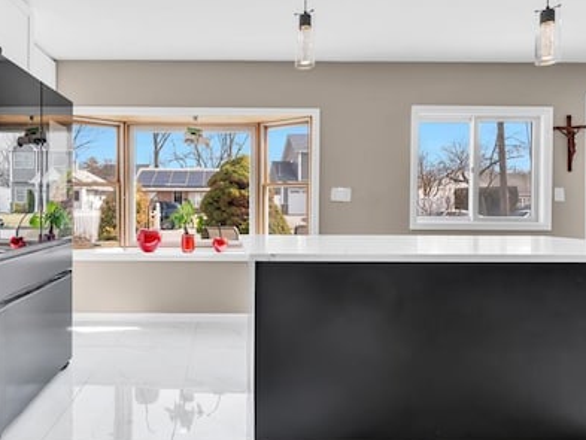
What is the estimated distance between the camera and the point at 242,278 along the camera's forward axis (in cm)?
451

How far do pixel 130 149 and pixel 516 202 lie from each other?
3.62 meters

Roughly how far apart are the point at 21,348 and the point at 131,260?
5.95 ft

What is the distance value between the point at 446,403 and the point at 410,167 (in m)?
2.61

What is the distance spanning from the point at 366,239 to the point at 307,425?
101cm

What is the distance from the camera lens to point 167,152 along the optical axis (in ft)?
15.3

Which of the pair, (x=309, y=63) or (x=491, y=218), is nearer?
(x=309, y=63)

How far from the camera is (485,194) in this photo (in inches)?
189

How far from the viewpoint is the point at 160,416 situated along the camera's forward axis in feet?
8.40

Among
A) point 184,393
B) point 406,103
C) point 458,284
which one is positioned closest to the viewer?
point 458,284

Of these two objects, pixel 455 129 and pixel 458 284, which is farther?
pixel 455 129

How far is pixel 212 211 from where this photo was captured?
4.77 m

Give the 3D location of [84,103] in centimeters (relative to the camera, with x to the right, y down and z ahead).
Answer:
(-187, -104, 420)

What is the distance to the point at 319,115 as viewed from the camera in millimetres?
4483

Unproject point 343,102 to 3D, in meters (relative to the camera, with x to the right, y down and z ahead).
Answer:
(0.44, -1.06, 4.51)

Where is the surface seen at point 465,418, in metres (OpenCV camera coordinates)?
(0.77, 0.90, 2.39)

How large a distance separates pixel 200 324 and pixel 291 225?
1.26 metres

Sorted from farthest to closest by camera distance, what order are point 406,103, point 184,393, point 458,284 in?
1. point 406,103
2. point 184,393
3. point 458,284

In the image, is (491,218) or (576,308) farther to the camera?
(491,218)

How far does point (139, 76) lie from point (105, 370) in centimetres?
253

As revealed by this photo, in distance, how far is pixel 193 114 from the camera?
14.2ft

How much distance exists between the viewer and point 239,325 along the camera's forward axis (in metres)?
4.40

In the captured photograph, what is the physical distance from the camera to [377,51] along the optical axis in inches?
166
